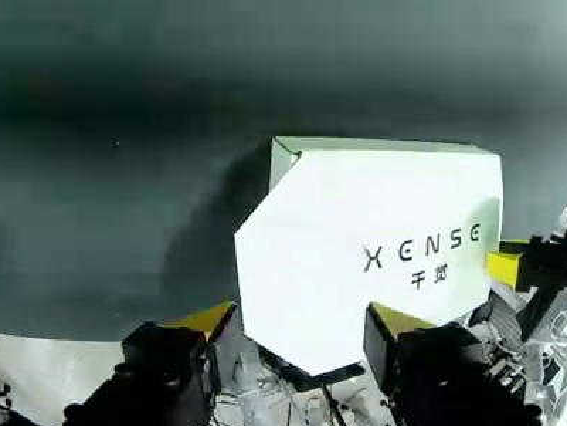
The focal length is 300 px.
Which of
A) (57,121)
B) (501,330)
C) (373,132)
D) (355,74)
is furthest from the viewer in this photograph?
(501,330)

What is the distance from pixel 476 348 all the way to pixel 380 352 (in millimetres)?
35

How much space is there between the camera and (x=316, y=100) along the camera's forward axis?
0.610ft

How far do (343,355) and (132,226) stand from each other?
0.548 ft

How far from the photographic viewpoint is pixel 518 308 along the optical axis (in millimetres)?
1048

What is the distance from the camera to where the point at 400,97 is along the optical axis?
0.201 metres

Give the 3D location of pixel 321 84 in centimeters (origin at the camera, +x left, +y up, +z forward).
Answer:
(-2.4, 8.3, 18.1)

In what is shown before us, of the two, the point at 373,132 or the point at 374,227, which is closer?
the point at 374,227

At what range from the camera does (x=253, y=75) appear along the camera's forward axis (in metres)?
0.167

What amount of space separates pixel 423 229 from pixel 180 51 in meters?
0.191

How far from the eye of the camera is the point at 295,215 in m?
0.156

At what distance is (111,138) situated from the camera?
0.158 m

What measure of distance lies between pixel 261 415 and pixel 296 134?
102.6 centimetres

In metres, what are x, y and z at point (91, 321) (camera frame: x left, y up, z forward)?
(0.171, -0.097, 0.213)

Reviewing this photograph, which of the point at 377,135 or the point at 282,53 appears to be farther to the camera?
the point at 377,135

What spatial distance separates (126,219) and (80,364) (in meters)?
1.671

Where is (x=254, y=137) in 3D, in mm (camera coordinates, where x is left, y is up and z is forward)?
(19, 48, 186)

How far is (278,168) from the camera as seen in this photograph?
0.183 metres

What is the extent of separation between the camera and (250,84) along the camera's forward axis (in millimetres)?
169

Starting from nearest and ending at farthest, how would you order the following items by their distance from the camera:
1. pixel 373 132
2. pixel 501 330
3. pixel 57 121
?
pixel 57 121, pixel 373 132, pixel 501 330

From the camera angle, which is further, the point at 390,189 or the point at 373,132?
the point at 373,132

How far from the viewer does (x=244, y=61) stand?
0.531 feet

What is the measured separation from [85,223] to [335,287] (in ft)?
0.561
